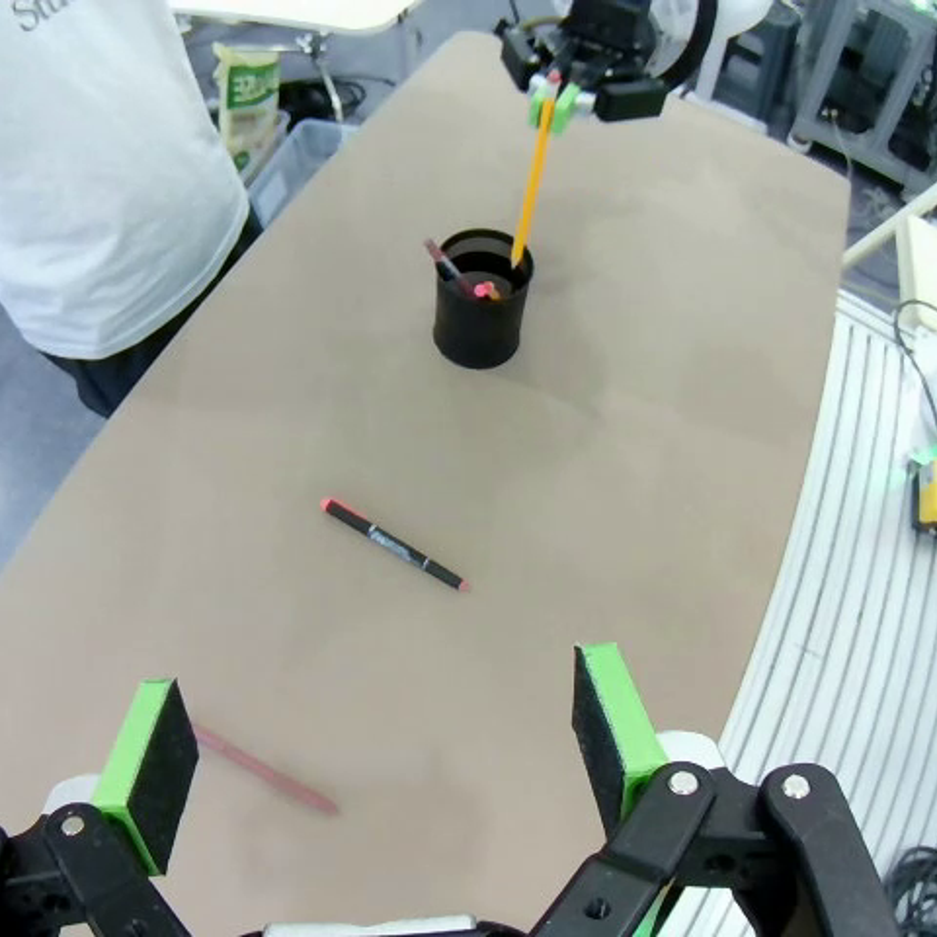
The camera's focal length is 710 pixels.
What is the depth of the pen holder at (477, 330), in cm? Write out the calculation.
Real span: about 12.6 cm
Edge pixels: (470, 368), (491, 231)
Span in pixels = sqrt((491 - 470)^2 + (368 - 231)^2) = 139 px
Distance = focal length * real span / span in pixels = 710 * 12.6 / 139 = 64.4 cm
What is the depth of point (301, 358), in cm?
65.8
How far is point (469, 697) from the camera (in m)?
0.524
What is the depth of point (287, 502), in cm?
59.9
